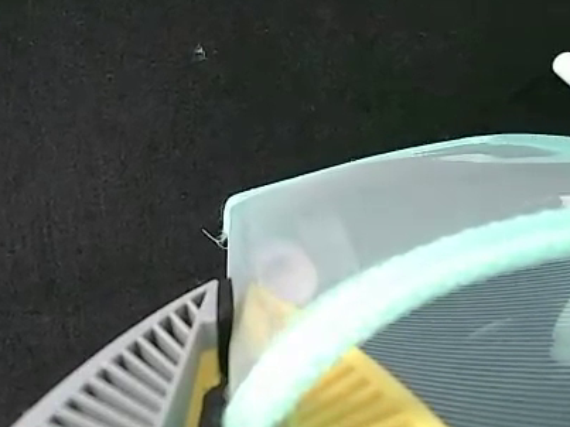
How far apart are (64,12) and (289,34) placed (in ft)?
0.32

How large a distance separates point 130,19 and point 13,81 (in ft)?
0.18

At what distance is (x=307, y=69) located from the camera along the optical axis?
0.27 meters

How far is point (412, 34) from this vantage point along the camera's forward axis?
266 mm

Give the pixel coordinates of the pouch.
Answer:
(502, 337)

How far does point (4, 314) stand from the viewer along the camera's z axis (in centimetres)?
25.3

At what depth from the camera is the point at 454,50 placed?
0.868ft

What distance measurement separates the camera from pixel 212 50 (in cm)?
26.8

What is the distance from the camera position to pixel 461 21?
266 mm

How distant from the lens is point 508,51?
0.26 metres

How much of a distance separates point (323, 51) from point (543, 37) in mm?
89

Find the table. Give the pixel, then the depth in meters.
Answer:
(37, 81), 0.268 meters

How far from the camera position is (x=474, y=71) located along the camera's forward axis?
26.3 cm

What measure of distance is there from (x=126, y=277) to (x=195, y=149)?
59mm

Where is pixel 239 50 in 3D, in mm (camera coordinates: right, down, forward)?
(-19, -68, 267)

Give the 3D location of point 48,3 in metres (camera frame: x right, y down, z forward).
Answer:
(-0.102, -0.091, 0.274)
